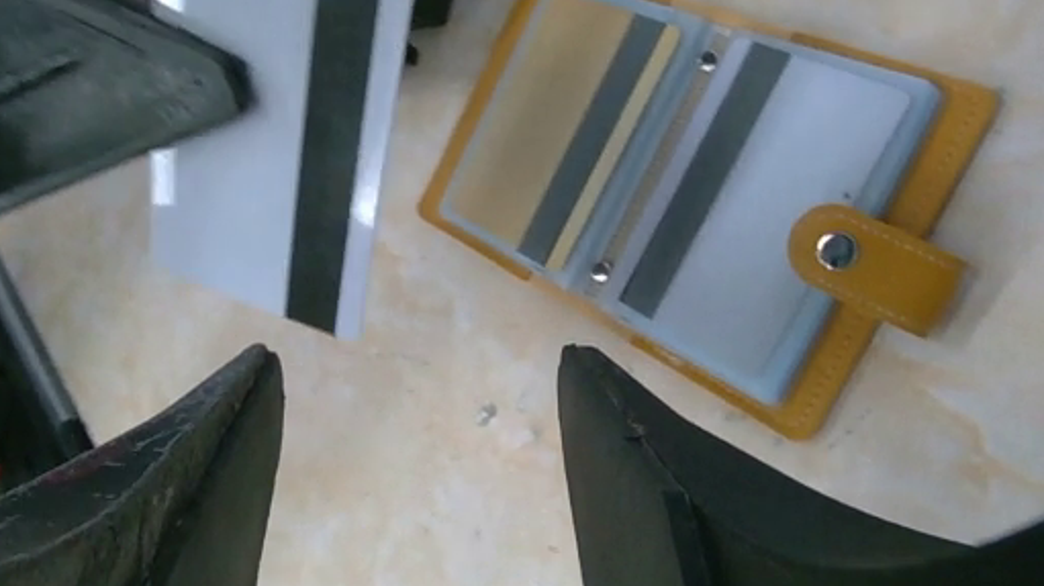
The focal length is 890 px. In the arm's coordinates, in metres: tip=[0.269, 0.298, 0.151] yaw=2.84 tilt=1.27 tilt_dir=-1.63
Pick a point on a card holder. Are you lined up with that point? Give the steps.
Card holder: at (691, 148)
Spot straight below the gripper: (717, 433)
Error right in the picture: about 0.005 m, ignoring height (the point only appears left of the landing spot because of the viewpoint)
Error up in the picture: about 0.081 m
Picture right, in the arm's axes = (cos(yaw), sin(yaw)) = (cos(2.84), sin(2.84)) = (-0.955, 0.297)
Picture up, in the arm's axes = (-sin(yaw), cos(yaw)) = (-0.297, -0.955)
Move = error right * picture right + error up * picture up = 0.005 * (-0.955, 0.297) + 0.081 * (-0.297, -0.955) = (-0.029, -0.076) m
New position = tip + move = (0.269, 0.298) + (-0.029, -0.076) = (0.240, 0.222) m
Length of the move = sqrt((-0.029)^2 + (-0.076)^2) = 0.081 m
Lined up (within 0.02 m)? 0.081 >= 0.02, so no
